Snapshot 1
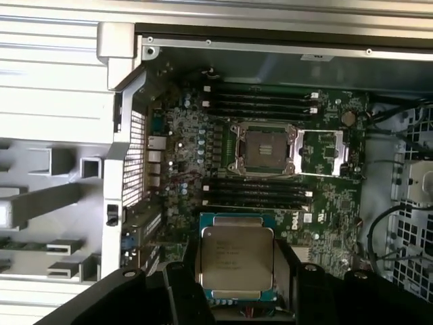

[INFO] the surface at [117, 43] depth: 23 centimetres.
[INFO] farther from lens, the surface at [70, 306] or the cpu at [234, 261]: The cpu at [234, 261].
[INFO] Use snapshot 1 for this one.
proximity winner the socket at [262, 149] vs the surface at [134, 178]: The surface at [134, 178].
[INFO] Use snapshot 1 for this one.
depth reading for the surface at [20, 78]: 40 centimetres.
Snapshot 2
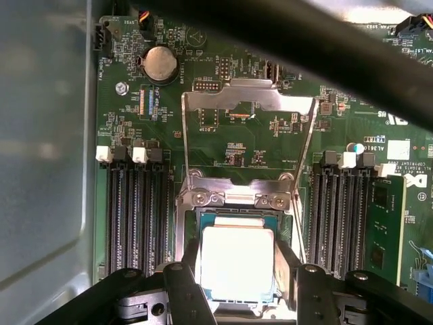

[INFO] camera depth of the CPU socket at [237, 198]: 16 centimetres.
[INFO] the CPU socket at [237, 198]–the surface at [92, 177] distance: 9 centimetres.
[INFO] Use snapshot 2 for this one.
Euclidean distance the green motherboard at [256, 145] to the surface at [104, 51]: 11 centimetres.
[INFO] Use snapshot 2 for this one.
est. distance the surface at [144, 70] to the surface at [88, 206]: 9 centimetres.
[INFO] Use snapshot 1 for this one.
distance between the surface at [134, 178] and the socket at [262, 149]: 18 centimetres.
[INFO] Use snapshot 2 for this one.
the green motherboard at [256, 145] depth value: 16 centimetres.
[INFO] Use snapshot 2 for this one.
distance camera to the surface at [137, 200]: 16 centimetres.
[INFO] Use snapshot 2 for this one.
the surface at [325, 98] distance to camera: 16 centimetres.
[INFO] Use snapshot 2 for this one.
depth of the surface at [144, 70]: 16 centimetres.
